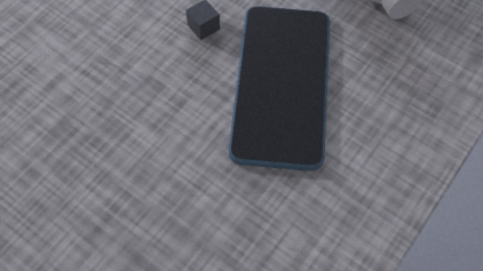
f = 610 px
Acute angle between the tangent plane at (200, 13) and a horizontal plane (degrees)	0
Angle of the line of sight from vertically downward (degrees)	28
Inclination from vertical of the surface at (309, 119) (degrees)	90
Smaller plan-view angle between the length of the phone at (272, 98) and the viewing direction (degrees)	6
